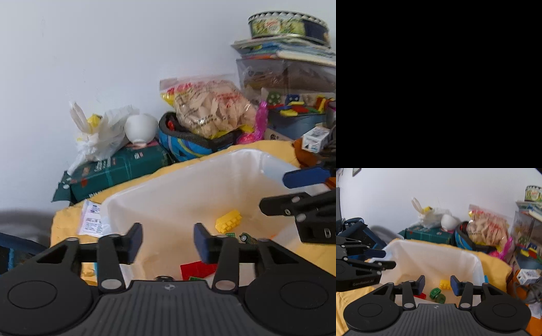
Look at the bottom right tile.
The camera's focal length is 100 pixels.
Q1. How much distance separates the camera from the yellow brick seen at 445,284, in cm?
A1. Roughly 30.5 cm.

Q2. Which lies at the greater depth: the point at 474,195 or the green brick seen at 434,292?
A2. I think the point at 474,195.

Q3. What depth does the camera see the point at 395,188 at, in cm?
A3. Estimated at 55.4 cm.

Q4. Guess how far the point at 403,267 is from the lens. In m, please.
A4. It's about 0.325 m away.

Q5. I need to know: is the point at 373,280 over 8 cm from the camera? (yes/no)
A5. Yes

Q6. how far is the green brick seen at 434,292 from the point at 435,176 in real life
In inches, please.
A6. The distance is about 24.2 in.

